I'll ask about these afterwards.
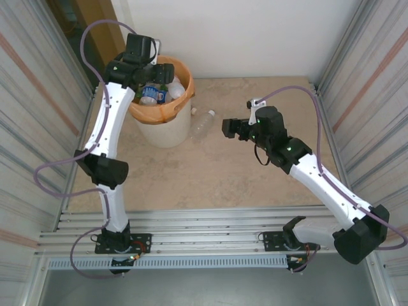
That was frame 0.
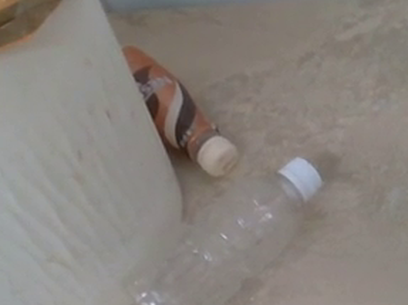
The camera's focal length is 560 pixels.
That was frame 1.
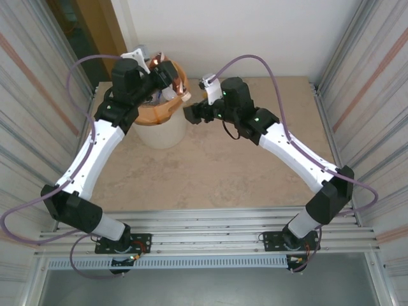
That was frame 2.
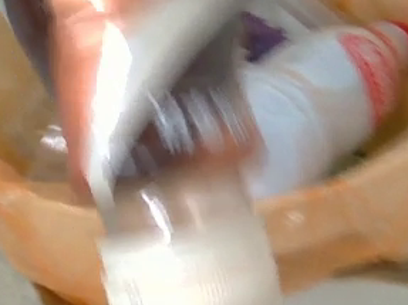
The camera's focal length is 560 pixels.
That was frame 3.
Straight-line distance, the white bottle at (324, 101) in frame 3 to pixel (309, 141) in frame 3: 2.2 cm.
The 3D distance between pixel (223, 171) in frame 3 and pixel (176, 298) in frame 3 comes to 2.3 cm.
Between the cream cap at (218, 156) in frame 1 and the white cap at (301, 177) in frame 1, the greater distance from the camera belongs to the cream cap.
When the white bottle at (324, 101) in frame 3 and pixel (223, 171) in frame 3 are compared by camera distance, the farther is the white bottle at (324, 101) in frame 3.
